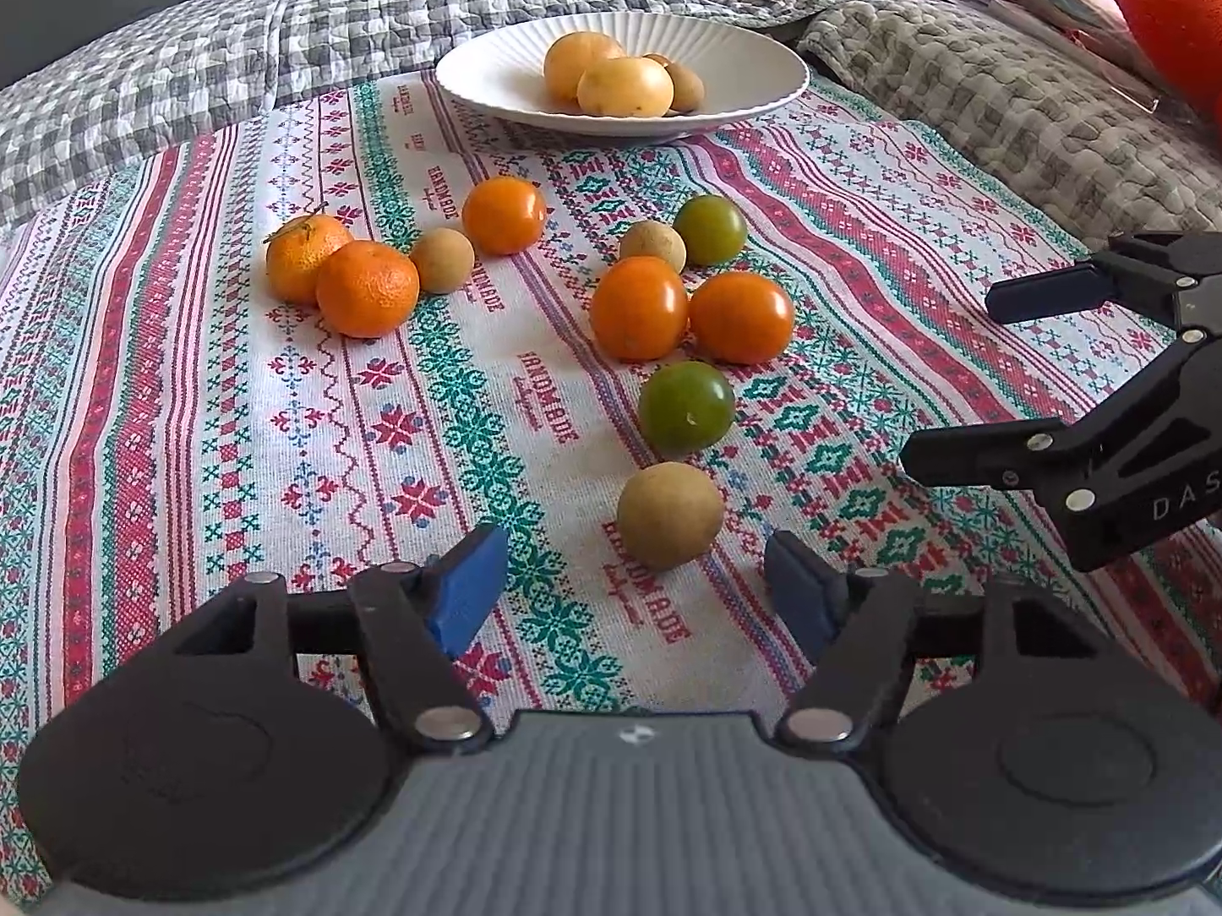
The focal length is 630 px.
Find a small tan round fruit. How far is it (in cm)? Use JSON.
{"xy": [670, 509], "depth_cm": 15.1}
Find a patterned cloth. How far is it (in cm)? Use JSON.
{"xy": [177, 429], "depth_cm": 17.6}
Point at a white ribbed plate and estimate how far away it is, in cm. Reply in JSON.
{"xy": [750, 74], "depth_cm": 34.7}
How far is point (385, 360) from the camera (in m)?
0.211
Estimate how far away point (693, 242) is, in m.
0.245
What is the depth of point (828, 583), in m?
0.110
